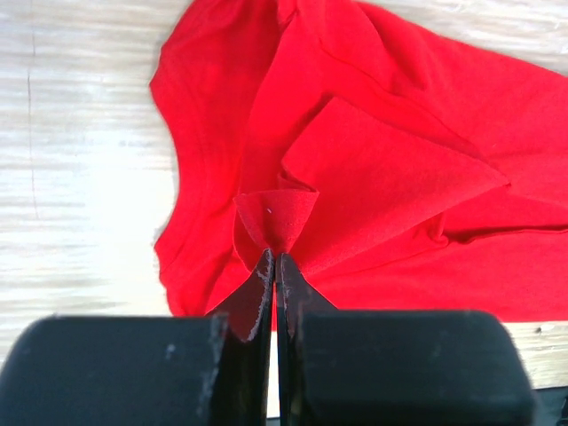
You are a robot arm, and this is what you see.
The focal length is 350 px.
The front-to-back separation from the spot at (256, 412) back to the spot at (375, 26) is 17.3 cm.
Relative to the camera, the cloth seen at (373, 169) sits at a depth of 26.7 cm.
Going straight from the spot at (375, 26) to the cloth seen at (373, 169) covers 10.1 cm.
